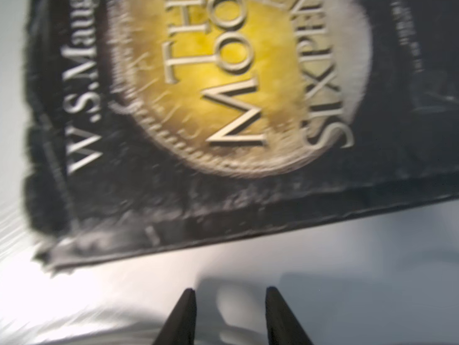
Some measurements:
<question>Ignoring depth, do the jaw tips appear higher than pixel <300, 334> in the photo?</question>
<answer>Yes.</answer>
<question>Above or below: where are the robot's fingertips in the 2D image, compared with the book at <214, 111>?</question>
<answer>Below.</answer>
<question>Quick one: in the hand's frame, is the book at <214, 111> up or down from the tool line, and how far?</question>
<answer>Up 2.7 in.</answer>
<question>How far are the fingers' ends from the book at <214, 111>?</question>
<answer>3.0 in.</answer>
